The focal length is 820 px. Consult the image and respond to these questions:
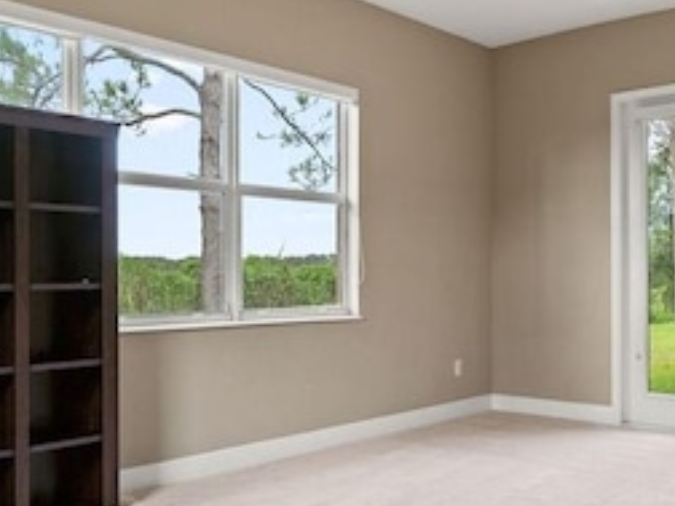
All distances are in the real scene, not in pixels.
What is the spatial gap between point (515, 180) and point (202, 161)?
2.66 metres

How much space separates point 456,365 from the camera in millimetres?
6166

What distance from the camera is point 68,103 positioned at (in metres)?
4.26

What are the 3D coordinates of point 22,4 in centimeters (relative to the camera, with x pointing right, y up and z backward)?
(-138, 112, -407)

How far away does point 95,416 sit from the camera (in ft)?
13.0

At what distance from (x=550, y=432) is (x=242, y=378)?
84.1 inches

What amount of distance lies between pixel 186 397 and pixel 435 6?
302cm

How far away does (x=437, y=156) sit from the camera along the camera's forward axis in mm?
6054

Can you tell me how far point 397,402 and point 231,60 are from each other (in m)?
2.50

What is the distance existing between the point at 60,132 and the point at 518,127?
361cm

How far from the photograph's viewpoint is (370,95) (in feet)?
18.3

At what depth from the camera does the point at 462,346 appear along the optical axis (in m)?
6.21

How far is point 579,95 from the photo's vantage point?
595cm

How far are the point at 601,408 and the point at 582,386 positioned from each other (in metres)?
0.21

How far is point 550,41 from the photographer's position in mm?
6151

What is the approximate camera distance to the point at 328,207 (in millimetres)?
5420

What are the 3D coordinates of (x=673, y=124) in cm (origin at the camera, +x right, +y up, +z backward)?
(235, 90, -546)

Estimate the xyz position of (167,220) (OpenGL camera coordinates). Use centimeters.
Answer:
(-86, 17, -459)
